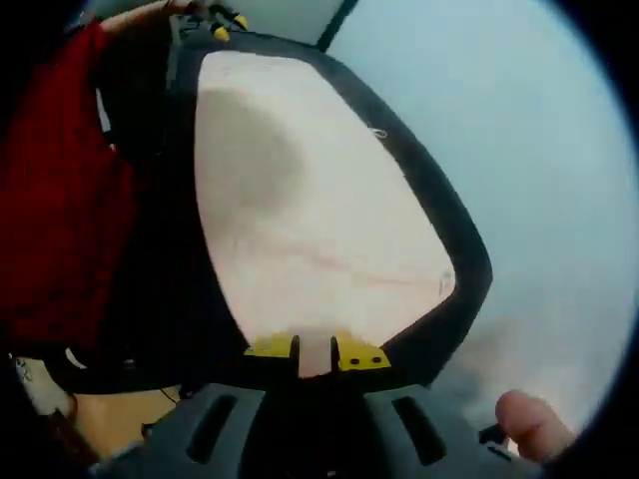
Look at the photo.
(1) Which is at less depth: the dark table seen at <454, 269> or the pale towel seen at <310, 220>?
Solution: pale towel
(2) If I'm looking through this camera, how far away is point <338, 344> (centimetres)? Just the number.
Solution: 10.0
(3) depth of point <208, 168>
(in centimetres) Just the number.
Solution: 18.1
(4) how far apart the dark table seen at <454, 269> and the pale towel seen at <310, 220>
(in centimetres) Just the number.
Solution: 28.5
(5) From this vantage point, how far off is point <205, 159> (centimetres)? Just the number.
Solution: 18.4
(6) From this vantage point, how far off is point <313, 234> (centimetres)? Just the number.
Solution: 20.4
